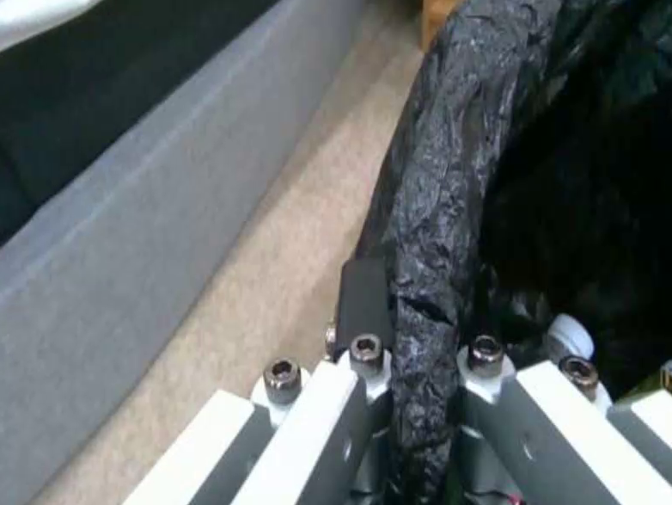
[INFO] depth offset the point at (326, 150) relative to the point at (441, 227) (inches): 23.8
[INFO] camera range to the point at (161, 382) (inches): 20.0
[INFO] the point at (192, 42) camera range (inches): 19.0
